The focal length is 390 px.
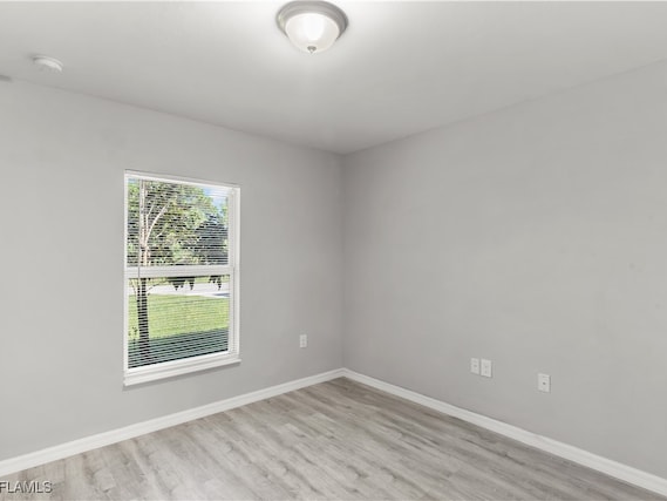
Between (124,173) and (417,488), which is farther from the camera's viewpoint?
(124,173)

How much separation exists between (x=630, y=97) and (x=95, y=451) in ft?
13.1

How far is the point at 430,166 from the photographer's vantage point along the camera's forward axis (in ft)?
10.9

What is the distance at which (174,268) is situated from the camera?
312 cm

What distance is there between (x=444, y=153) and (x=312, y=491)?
260 centimetres

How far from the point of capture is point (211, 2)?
1.69 m

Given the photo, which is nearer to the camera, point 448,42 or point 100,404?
point 448,42

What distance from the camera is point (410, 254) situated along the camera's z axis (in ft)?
11.5

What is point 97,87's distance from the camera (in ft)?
8.38

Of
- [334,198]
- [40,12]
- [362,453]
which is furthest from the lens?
[334,198]

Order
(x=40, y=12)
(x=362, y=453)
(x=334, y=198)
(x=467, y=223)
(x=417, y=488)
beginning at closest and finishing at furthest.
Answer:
(x=40, y=12) < (x=417, y=488) < (x=362, y=453) < (x=467, y=223) < (x=334, y=198)

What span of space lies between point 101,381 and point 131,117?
6.12 ft

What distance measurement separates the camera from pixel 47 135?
100 inches

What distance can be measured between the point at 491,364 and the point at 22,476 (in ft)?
10.1

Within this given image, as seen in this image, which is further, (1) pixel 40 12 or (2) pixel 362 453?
(2) pixel 362 453

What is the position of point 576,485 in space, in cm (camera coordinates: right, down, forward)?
(137, 132, 215)

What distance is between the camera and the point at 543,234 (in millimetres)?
2606

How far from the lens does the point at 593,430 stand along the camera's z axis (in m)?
2.35

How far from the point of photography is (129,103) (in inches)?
111

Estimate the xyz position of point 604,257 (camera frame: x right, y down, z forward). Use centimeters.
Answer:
(166, 4, 232)

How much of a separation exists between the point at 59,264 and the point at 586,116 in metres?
3.50

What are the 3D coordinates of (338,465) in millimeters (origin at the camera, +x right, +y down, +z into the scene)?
(32, 1327, 2411)

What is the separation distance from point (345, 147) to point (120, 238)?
218 cm
